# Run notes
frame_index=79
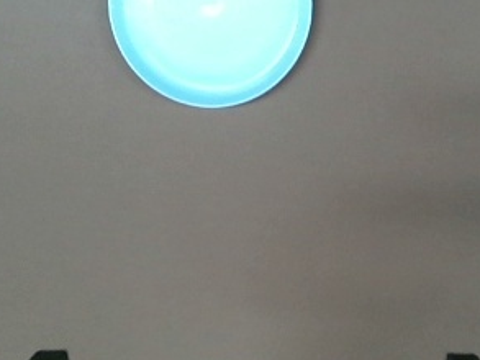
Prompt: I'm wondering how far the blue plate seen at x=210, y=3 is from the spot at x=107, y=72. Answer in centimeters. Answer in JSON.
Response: {"value_cm": 12.0}

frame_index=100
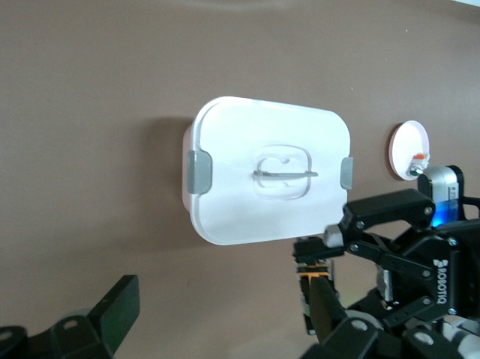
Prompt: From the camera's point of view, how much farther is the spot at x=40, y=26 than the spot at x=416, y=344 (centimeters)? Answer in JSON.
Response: {"value_cm": 36.2}

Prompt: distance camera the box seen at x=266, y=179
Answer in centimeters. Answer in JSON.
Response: {"value_cm": 49.7}

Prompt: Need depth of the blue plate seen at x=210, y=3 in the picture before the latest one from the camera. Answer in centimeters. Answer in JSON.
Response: {"value_cm": 57.7}

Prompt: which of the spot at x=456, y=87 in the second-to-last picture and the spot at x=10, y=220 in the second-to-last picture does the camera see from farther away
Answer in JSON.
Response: {"value": "spot at x=10, y=220 in the second-to-last picture"}

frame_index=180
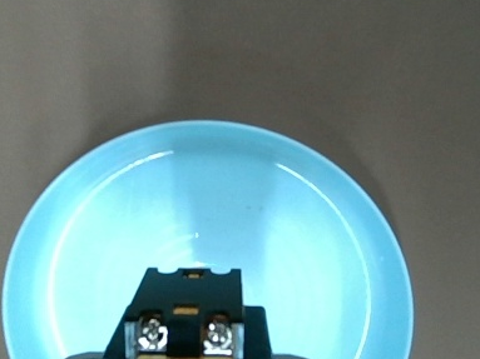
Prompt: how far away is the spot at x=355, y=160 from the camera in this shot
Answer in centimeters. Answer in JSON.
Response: {"value_cm": 22.1}

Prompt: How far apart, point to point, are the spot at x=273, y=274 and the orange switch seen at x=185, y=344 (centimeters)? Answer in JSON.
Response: {"value_cm": 11.4}

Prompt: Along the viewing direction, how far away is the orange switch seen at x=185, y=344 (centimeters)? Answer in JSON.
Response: {"value_cm": 11.5}

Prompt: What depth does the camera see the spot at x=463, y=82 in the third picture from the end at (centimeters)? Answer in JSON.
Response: {"value_cm": 57.3}

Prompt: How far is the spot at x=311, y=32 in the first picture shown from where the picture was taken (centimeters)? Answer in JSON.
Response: {"value_cm": 58.0}

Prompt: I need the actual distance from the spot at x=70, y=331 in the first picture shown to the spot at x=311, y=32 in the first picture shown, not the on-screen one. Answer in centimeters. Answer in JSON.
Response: {"value_cm": 39.6}

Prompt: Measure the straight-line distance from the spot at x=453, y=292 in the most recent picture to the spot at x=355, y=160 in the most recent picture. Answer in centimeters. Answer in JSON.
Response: {"value_cm": 8.0}

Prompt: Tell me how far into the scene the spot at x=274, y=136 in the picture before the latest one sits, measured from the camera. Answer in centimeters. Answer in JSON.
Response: {"value_cm": 49.6}

